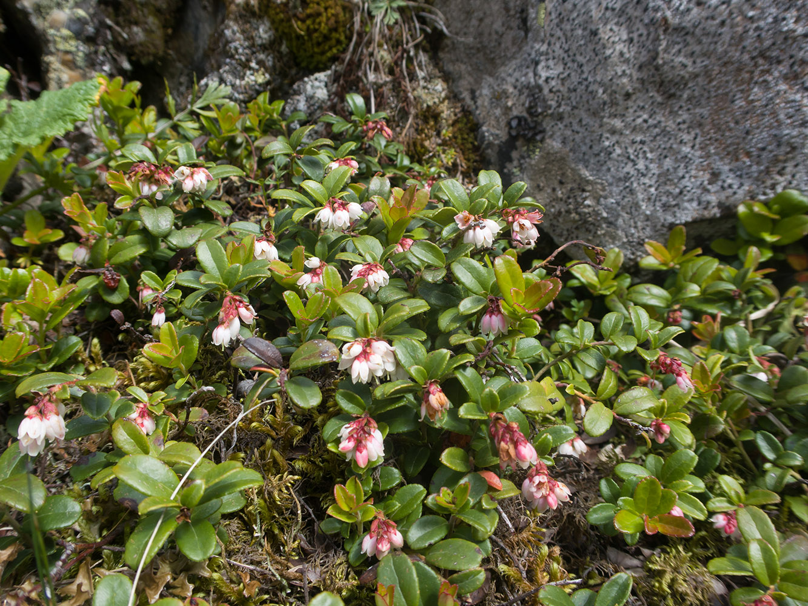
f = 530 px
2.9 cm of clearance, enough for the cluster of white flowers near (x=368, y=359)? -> Yes
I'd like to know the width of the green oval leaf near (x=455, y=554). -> ~1.0 cm
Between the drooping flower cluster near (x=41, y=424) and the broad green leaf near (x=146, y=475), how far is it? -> ~4.2 cm
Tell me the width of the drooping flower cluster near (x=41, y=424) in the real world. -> ~1.5 cm
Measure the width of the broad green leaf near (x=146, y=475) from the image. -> ~1.2 cm
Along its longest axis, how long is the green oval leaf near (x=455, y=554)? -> ~1.8 cm
